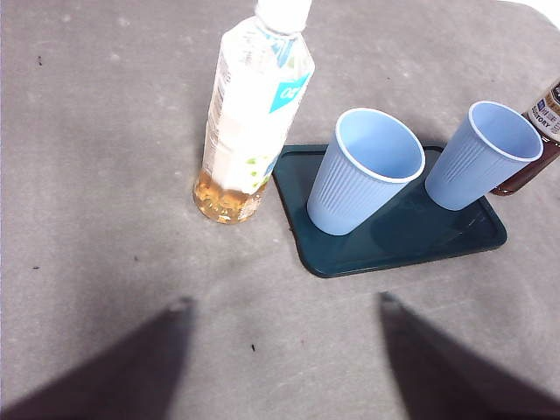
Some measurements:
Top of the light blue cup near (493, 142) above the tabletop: 10.9 centimetres
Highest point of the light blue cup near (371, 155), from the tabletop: 11.2 centimetres
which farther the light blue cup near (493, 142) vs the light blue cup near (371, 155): the light blue cup near (493, 142)
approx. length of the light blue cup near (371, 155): 11.8 centimetres
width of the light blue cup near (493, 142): 7.3 centimetres
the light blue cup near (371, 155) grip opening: 7.3 centimetres
